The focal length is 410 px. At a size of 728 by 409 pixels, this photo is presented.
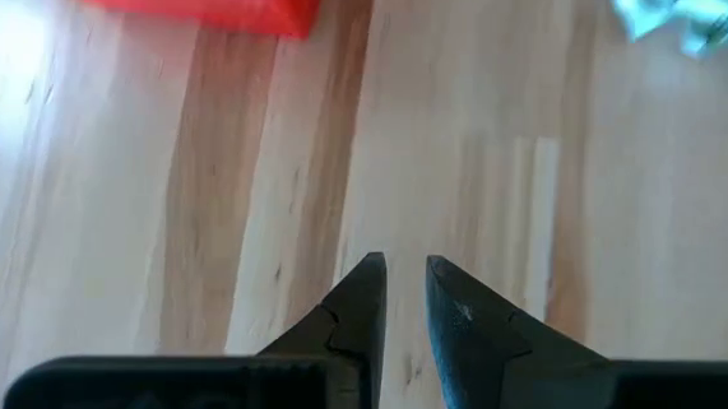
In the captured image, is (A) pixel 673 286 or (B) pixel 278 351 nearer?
(B) pixel 278 351

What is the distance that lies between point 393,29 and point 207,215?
12.2 cm

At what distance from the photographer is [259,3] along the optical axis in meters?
0.158

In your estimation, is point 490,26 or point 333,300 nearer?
point 333,300

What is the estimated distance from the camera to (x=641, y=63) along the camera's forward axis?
169 millimetres

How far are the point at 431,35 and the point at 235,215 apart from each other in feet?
0.400

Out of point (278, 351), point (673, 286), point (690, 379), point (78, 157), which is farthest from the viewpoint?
point (78, 157)

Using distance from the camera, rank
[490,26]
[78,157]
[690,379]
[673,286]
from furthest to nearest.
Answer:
[78,157] → [490,26] → [673,286] → [690,379]

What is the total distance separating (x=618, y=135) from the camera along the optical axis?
0.166m

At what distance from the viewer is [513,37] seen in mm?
180

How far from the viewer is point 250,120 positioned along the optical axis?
19.6 centimetres

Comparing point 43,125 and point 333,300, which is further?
point 43,125

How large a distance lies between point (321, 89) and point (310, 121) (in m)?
0.016

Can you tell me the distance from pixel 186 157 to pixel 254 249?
2.25 inches

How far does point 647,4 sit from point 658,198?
3.10 inches

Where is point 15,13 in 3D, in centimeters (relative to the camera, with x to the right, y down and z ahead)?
(-19.2, -10.6, 23.1)

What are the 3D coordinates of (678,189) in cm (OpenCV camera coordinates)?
(12.5, -0.6, 16.0)

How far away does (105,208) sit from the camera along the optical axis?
20.4cm

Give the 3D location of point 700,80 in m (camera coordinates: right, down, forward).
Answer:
(0.137, -0.050, 0.164)

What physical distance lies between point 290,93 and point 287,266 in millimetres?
81

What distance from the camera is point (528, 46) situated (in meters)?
0.178

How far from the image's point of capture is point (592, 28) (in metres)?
0.174

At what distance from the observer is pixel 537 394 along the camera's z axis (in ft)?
0.159
